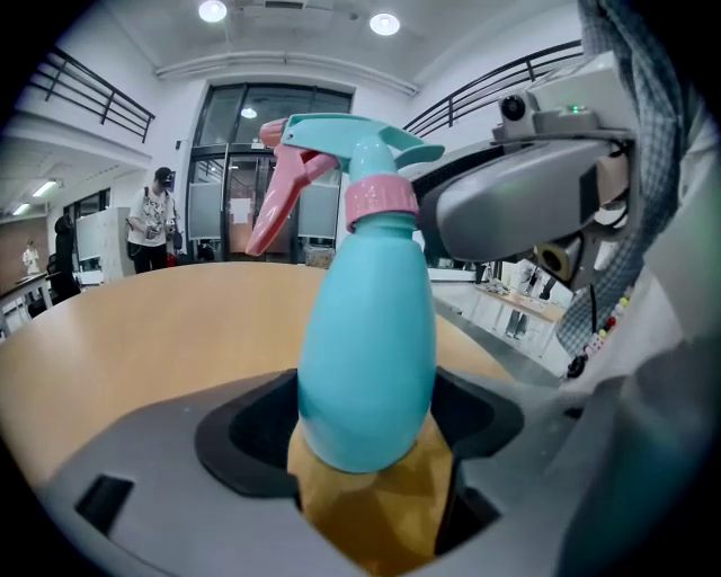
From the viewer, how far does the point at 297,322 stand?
0.255 m

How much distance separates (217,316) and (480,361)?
1.339ft

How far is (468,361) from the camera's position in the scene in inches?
7.74

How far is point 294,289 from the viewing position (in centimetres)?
40.0

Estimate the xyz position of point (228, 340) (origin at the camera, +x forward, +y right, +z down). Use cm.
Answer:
(18.1, -17.4, 7.0)

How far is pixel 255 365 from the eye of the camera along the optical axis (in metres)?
0.155

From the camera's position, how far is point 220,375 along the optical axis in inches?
5.06

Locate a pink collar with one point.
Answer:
(382, 202)

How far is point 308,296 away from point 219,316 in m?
0.179

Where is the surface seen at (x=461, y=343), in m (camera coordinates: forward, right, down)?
(0.241, 0.158, 0.090)

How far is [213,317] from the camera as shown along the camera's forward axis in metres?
0.223

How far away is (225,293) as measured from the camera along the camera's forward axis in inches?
12.56

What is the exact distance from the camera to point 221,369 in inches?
5.39
